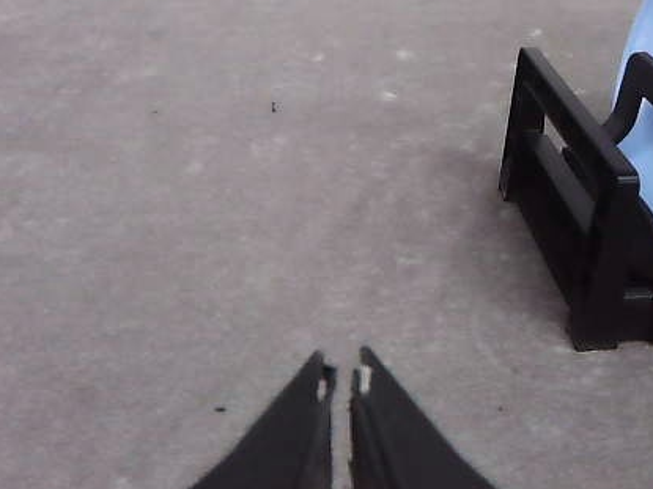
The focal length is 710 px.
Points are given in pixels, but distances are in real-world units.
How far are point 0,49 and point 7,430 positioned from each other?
0.390 meters

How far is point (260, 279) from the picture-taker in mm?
323

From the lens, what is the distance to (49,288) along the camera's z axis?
0.322 m

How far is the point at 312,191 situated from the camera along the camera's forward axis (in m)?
0.380

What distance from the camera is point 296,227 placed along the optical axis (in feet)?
1.164

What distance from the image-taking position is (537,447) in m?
0.248

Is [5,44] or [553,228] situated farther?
[5,44]

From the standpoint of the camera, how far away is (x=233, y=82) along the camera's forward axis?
49.6 centimetres

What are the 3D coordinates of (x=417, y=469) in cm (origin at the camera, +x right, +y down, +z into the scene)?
(1.1, 2.7, 8.7)

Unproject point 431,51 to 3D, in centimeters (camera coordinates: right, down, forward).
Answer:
(8.0, -14.7, 53.5)

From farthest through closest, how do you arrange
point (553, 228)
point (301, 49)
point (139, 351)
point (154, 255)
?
1. point (301, 49)
2. point (154, 255)
3. point (553, 228)
4. point (139, 351)

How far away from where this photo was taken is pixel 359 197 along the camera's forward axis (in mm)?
375

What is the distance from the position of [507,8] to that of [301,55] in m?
0.199

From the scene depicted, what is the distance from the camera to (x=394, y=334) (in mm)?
293

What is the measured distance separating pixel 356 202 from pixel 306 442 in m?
0.282

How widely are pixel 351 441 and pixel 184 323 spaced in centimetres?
20.0

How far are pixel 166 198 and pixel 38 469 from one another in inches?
6.44

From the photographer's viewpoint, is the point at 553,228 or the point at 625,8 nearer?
the point at 553,228

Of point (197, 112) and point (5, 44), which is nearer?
point (197, 112)

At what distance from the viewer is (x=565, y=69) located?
1.636ft

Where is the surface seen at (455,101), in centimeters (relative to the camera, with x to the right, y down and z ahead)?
(8.5, -9.4, 46.5)

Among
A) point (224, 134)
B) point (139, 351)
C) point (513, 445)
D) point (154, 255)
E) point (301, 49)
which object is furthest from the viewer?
point (301, 49)

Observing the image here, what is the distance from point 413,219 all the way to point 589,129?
111 millimetres
